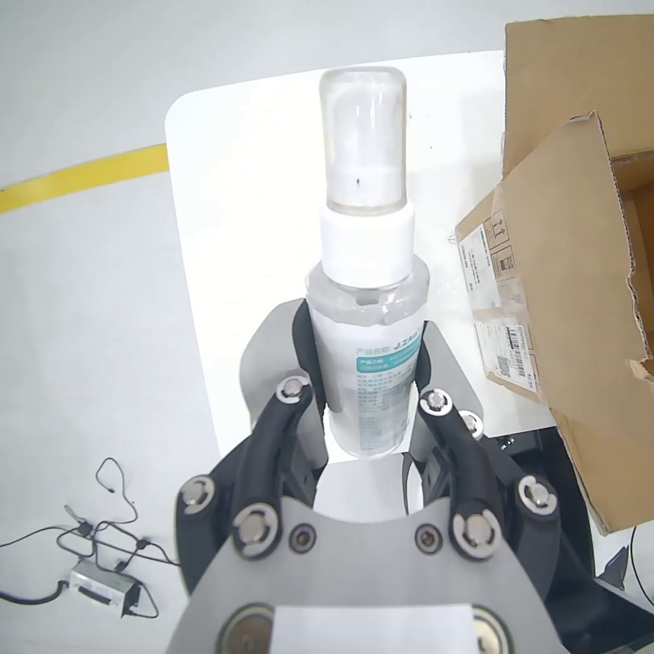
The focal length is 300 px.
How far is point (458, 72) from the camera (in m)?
0.43
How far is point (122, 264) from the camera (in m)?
1.06
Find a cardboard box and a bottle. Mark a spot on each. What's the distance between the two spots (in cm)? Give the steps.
Cardboard box: pixel (620, 255), depth ≈ 17.5 cm
Bottle: pixel (370, 285), depth ≈ 8.9 cm
Gap across the image ≈ 15.8 cm
Depth gap = 17.5 − 8.9 = 8.6 cm
Distance = √(gap across the image² + depth gap²) = √(15.8² + 8.6²) = 18.0 cm
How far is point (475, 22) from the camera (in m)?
1.04
